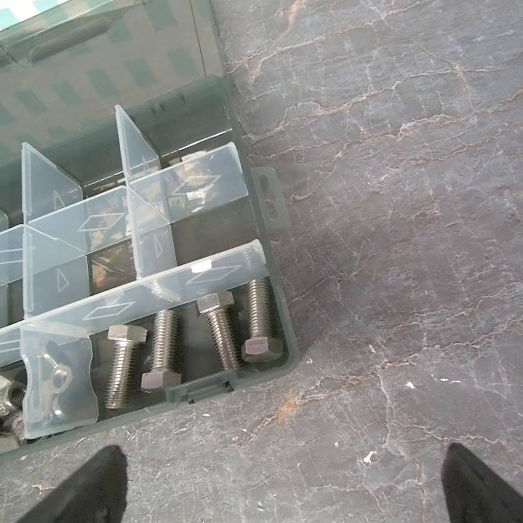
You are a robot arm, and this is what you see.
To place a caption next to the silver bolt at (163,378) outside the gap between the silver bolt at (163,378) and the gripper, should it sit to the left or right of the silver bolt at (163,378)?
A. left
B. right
A
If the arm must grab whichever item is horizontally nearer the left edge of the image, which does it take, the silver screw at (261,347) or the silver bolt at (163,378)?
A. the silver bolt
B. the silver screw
A
